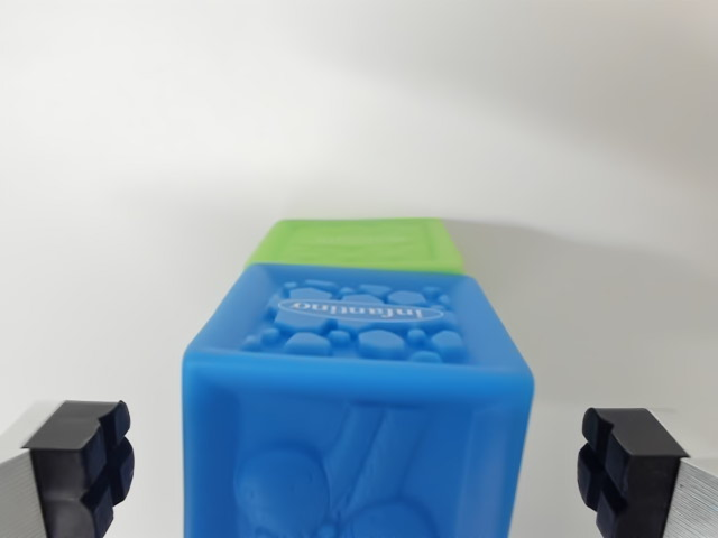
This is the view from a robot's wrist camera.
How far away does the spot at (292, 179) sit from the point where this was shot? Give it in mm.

180 millimetres

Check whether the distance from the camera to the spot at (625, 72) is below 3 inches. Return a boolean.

false

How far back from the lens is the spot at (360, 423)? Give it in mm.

89 millimetres

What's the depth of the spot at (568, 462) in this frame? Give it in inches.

8.2 inches

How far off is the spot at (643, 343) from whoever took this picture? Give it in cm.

19.6 centimetres

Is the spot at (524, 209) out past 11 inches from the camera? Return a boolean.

false

